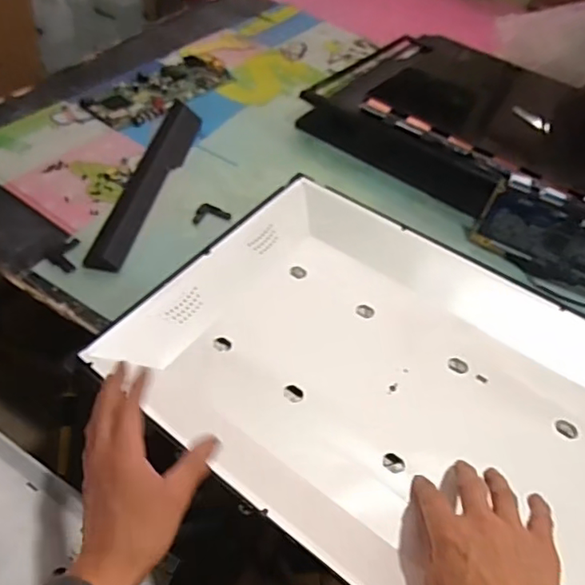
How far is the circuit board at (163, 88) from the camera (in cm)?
98.4
